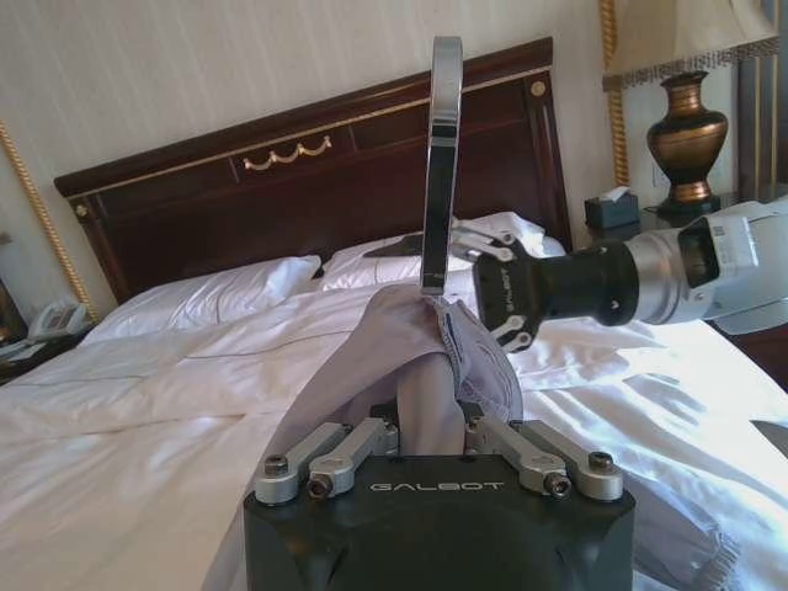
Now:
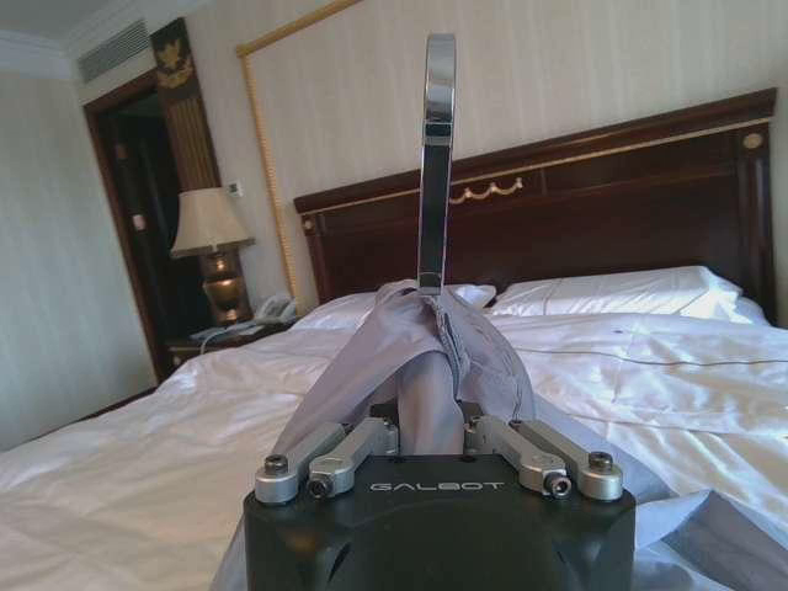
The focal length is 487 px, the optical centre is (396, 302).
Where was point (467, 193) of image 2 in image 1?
[272, 157]
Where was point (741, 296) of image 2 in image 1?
[545, 235]
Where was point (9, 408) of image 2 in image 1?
out of view
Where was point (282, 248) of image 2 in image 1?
[52, 241]
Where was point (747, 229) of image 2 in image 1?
[543, 173]
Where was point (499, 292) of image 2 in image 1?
[324, 262]
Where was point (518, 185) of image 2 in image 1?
[327, 144]
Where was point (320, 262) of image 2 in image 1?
[108, 254]
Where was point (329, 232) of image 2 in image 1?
[112, 216]
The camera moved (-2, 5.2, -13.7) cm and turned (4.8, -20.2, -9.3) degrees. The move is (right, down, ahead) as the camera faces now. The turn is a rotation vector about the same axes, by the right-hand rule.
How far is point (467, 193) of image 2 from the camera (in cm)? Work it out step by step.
Match in image 1: (272, 157)
Lens distortion: small
Corrected for the turn = (272, 157) rotated by (-4.8, 20.2, 9.3) degrees = (467, 199)
Parallax in y = 199 - 193 = 6 px, too small to triangulate
Depth by eye ~ 203.5 cm
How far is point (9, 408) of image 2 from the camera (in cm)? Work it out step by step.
Match in image 1: out of view, so can't triangulate
Depth by eye ~ 288.3 cm
